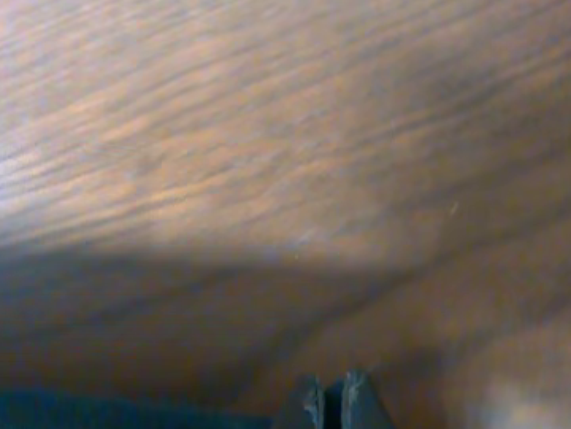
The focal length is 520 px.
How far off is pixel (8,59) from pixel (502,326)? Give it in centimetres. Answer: Around 21.8 cm.
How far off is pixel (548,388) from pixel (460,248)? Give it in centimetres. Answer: Around 4.4 cm.
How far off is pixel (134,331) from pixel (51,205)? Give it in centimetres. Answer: Around 6.1 cm.
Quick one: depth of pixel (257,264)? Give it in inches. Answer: About 6.7 in.
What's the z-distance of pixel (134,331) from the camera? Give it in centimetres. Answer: It's 18.1 cm away.
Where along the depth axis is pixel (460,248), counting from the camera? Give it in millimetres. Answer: Looks like 147 mm.
